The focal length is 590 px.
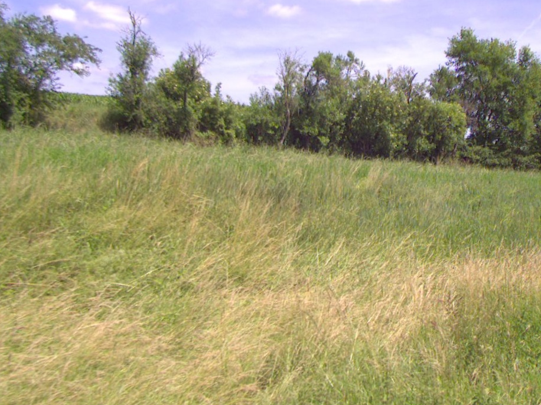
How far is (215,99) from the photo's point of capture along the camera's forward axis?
96.7 feet

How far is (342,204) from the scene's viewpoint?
11.5 metres

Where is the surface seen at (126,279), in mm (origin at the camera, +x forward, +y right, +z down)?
(7411, -1739, 917)

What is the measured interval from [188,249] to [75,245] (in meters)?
1.39

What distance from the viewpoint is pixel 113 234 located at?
7.79 metres

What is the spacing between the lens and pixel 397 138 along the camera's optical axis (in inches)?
1372

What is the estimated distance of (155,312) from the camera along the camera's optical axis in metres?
6.41

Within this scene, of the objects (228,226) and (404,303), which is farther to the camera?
(228,226)

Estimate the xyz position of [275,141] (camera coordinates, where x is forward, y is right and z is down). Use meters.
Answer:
(31.56, 0.32, -3.12)

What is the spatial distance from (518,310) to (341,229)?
149 inches

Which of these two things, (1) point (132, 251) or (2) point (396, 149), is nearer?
(1) point (132, 251)

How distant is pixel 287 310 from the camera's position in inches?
267

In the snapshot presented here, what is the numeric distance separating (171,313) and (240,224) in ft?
10.5

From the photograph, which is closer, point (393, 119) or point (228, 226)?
point (228, 226)

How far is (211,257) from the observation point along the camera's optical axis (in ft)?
26.8

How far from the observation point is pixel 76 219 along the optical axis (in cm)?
805

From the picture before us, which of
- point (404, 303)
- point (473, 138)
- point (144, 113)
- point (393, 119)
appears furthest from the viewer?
point (473, 138)

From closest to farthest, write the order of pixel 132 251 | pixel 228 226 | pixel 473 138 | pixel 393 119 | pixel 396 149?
pixel 132 251, pixel 228 226, pixel 393 119, pixel 396 149, pixel 473 138

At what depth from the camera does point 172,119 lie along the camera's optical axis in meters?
27.6

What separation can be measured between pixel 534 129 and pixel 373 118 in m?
16.6

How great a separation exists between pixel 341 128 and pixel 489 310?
28.6m

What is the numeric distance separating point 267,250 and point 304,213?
69.4 inches

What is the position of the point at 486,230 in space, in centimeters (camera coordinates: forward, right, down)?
(1147, 439, 55)
